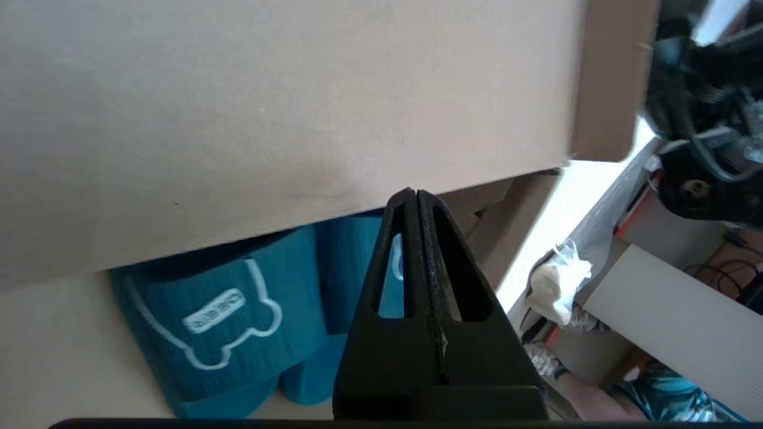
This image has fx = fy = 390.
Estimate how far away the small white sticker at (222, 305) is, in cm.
17.4
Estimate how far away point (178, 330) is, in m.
0.18
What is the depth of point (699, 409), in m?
1.14
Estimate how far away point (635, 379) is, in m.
1.27
